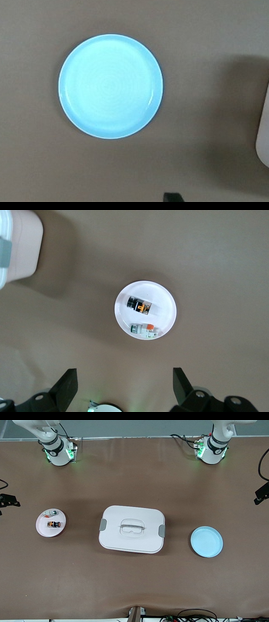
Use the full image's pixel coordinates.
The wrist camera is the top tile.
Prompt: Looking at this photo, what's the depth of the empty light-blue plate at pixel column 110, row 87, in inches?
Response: 23.5 inches

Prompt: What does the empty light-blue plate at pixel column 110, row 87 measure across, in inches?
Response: 7.4 inches

